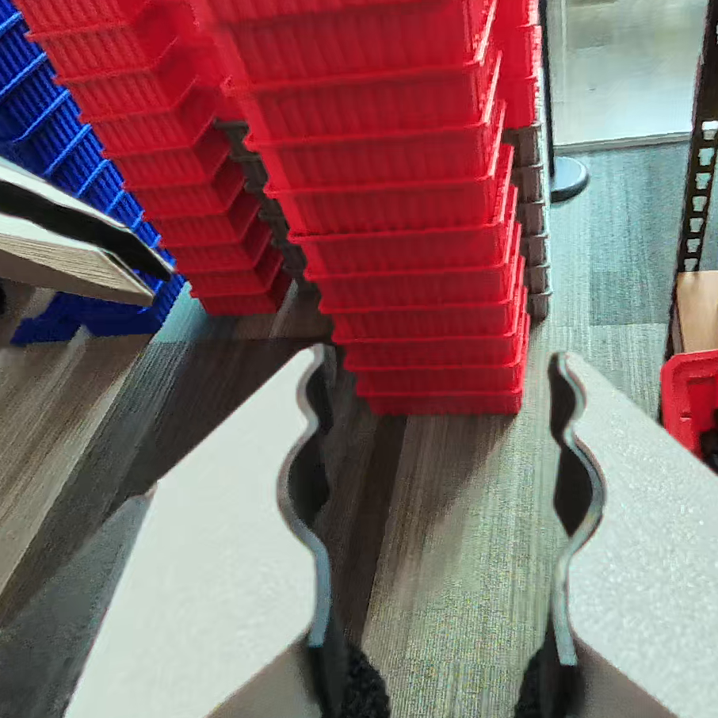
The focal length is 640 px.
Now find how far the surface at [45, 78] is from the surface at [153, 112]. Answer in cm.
36.9 centimeters
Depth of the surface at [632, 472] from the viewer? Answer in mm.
90 millimeters
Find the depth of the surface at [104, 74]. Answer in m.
1.634 meters
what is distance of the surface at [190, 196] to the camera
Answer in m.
1.824 meters
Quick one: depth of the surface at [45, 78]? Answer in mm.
1840 millimeters
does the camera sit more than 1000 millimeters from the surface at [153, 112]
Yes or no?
yes
